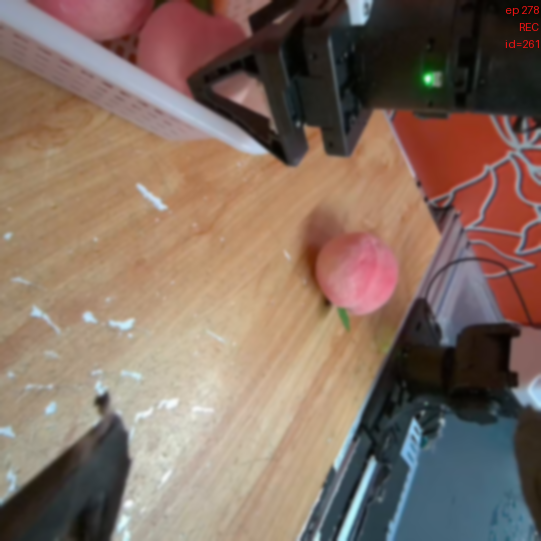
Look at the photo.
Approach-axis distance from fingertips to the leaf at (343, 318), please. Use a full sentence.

Projected onto the approach axis, the distance from the fingertips to the leaf at (343, 318) comes to 0.240 m.

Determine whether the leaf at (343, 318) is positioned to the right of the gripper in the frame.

yes

